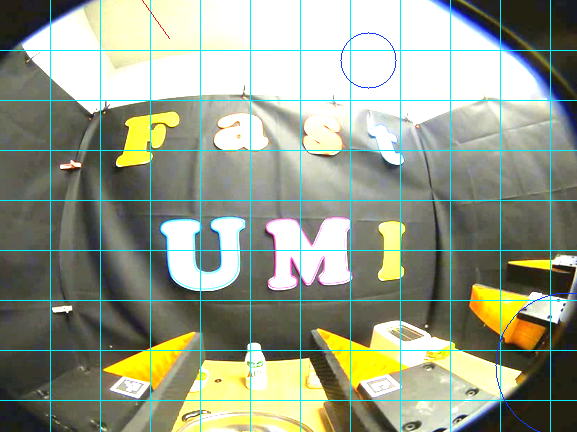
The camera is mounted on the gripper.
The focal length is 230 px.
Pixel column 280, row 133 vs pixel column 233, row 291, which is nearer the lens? pixel column 233, row 291
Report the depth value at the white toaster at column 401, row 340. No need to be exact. 50 cm or so.
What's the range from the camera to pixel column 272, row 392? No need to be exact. 47 cm from the camera.
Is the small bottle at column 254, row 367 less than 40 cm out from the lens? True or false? False
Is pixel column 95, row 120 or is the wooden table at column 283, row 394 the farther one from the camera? Looks like pixel column 95, row 120.
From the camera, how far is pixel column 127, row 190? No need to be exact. Around 80 cm.
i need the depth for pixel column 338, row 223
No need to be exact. Looks like 95 cm.
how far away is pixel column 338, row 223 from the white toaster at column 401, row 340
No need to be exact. They're about 60 cm apart.
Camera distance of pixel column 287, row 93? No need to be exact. That's 112 cm.
